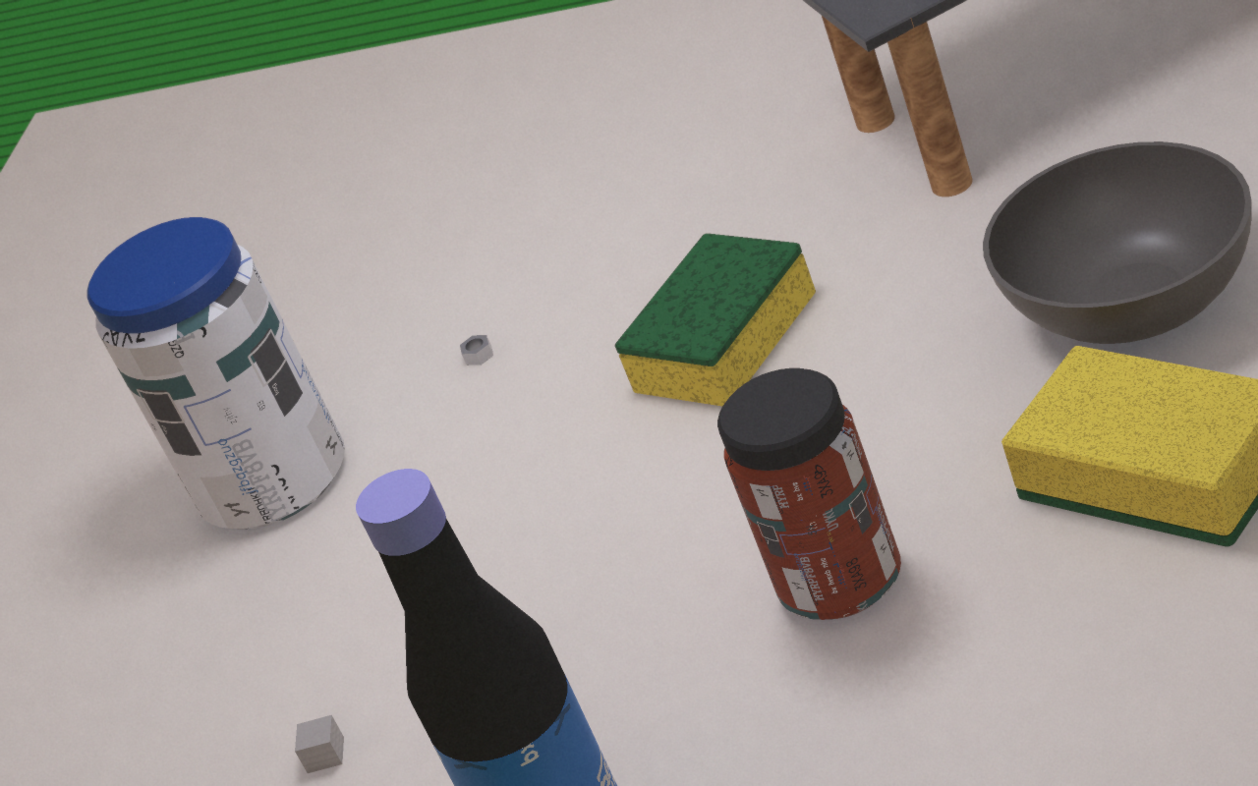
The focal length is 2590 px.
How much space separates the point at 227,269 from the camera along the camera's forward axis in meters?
1.312

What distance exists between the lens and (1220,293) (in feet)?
4.100

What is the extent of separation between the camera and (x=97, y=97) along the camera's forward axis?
3674 mm

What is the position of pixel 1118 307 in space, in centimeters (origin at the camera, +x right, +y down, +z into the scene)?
(23.1, -4.1, 122.1)

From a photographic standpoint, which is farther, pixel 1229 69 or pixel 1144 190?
pixel 1229 69

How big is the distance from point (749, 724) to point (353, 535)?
290mm

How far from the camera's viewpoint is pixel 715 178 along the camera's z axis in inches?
59.39

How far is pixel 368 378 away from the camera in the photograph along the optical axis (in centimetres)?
146.3

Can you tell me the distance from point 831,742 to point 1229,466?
0.212 m

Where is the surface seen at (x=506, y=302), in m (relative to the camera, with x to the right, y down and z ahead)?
(-0.070, -0.052, 1.478)

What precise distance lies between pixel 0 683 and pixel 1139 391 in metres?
0.605

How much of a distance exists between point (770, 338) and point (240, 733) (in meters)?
0.341

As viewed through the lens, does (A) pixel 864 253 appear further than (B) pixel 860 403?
Yes

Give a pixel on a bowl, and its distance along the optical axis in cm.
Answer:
[1120,240], 132.6 cm

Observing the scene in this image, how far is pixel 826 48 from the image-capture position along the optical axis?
1581 millimetres

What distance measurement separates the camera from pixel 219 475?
1356 mm

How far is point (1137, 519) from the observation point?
117.0 centimetres

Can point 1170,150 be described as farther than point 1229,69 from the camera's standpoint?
No

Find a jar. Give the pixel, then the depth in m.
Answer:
(215,372), 1.319 m
